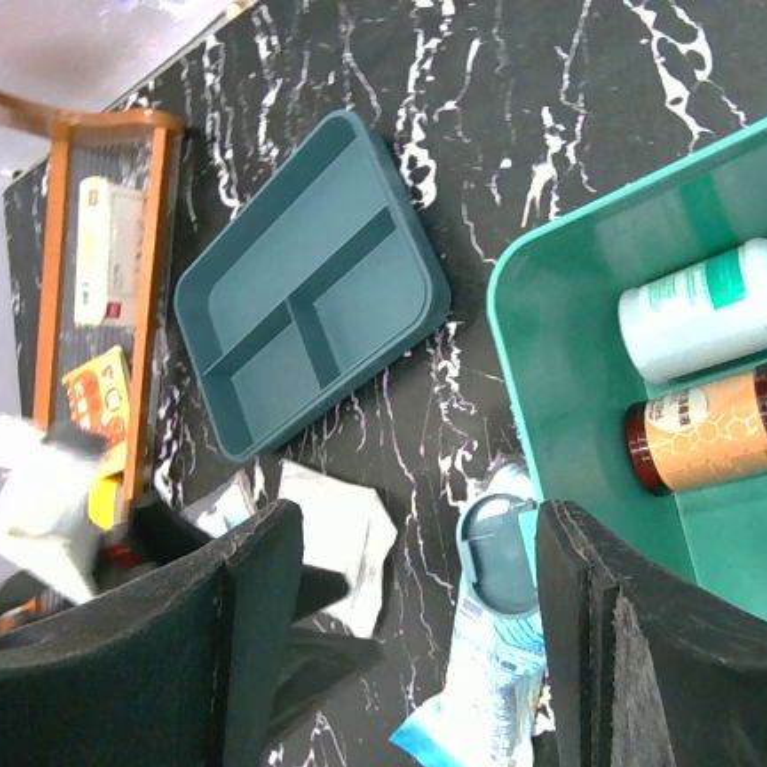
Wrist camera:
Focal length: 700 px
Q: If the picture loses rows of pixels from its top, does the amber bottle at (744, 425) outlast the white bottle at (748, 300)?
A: yes
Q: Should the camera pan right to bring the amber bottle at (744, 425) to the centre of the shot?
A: yes
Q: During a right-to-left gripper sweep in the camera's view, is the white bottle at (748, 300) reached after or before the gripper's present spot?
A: before
